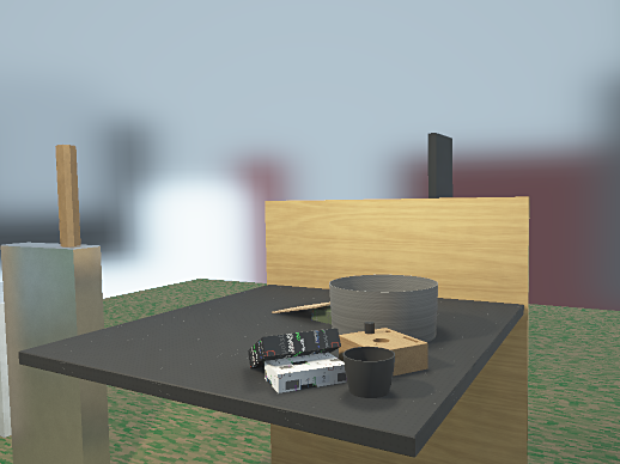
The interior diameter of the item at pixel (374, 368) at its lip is 8.2 centimeters.
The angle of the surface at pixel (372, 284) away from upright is 3°.
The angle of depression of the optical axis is 4°.
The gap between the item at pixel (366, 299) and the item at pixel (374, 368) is 21.2 centimeters.
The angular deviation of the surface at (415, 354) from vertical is 0°.
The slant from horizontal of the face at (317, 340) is 63°.
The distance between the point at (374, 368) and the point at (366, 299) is 30.4 centimeters.
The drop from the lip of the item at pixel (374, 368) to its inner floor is 6.0 centimeters.
